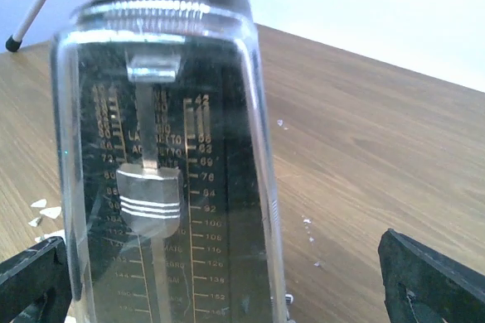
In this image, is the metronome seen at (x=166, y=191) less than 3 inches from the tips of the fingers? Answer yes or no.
yes
